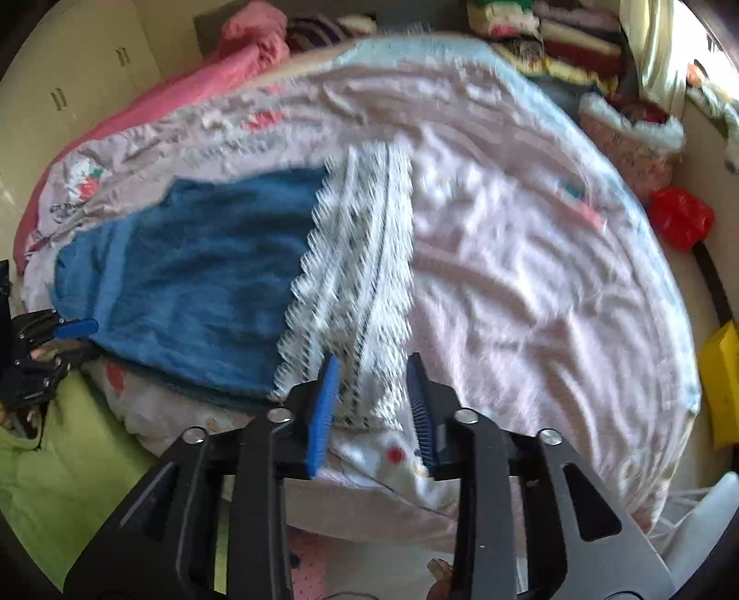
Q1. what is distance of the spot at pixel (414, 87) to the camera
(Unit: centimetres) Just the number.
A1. 39.4

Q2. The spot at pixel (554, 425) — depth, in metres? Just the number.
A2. 0.127

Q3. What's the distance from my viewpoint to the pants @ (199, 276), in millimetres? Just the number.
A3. 205

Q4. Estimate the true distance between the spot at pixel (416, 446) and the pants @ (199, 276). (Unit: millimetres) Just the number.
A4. 204

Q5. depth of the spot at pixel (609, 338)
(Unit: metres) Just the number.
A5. 0.142

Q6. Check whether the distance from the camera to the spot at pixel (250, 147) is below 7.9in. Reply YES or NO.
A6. NO.

